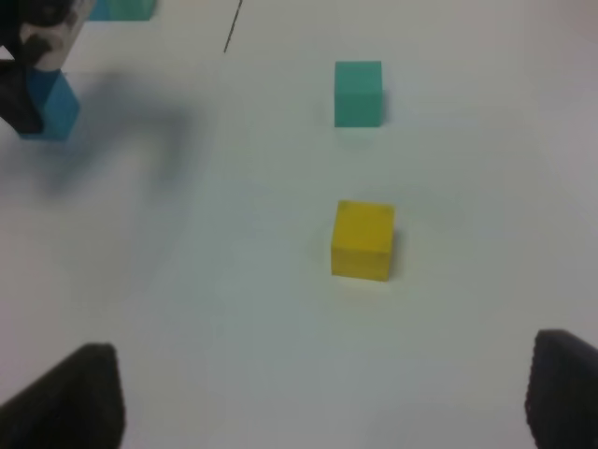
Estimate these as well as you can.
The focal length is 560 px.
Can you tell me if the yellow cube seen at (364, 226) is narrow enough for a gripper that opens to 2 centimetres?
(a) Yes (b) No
(b) No
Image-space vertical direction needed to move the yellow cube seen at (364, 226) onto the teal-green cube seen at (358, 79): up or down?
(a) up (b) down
(a) up
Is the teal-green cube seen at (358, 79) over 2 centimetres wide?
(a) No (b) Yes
(b) Yes
